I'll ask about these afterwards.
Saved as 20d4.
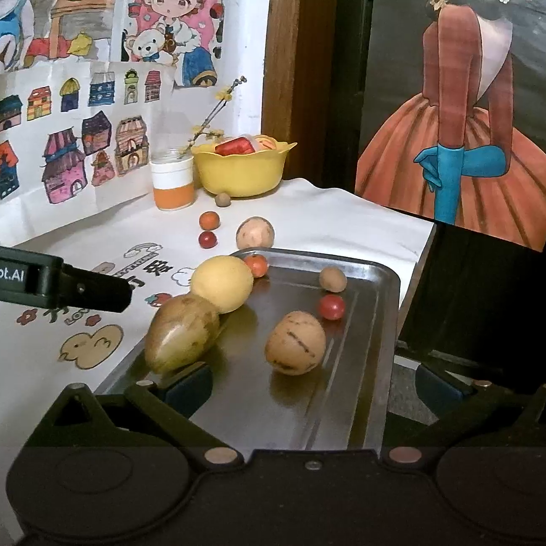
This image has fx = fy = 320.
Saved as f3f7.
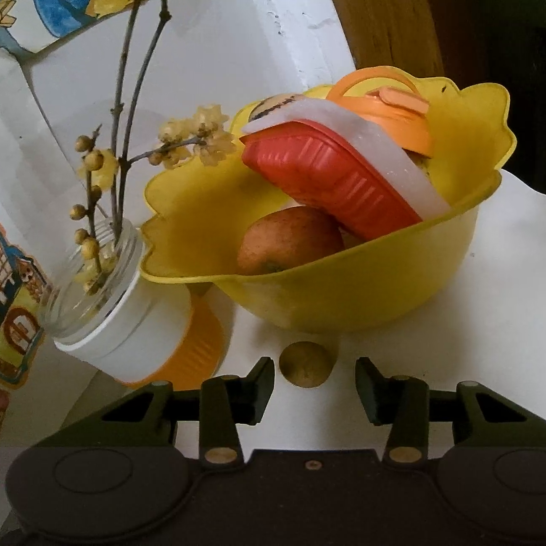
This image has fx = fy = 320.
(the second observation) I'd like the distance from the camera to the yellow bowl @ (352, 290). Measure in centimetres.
12.1 cm.
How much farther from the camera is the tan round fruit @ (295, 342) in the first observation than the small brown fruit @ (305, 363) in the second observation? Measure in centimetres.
5.3 cm.
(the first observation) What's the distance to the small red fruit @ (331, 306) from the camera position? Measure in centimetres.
28.6 cm.
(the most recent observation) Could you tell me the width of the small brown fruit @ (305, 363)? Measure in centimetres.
3.0 cm.
